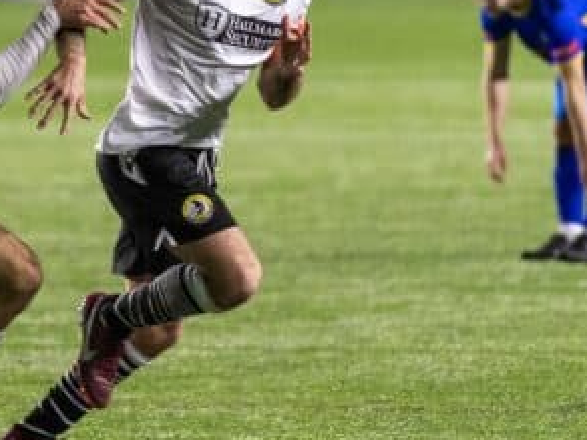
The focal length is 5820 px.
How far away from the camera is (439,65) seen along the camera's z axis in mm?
50689

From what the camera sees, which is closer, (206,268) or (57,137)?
(206,268)

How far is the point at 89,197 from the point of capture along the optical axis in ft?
104

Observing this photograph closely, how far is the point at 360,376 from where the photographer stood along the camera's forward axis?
19776mm

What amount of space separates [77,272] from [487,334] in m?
4.34

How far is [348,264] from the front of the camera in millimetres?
25945

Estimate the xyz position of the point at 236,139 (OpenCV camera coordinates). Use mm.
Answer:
(-377, -529, 38276)

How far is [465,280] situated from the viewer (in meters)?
24.7

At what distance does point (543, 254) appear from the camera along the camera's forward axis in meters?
26.1

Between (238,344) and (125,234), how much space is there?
4800mm

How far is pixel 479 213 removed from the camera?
29684mm

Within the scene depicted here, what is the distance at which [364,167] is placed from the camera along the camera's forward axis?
114 feet

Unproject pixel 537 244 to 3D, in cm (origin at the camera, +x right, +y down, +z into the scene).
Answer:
(115, 11, 2730)

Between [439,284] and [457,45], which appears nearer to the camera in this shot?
[439,284]

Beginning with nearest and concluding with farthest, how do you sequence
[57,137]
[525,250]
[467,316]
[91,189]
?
[467,316]
[525,250]
[91,189]
[57,137]

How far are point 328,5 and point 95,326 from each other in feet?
165

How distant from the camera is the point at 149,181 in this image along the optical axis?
52.9ft

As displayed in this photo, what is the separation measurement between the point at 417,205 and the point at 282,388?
11.2 meters

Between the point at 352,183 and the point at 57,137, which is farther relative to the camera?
the point at 57,137

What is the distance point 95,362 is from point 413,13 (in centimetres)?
4754

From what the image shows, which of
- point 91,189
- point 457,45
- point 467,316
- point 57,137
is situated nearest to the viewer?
point 467,316

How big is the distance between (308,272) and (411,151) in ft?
36.0

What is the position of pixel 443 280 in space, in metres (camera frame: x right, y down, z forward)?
(0.64, 0.26, 24.71)
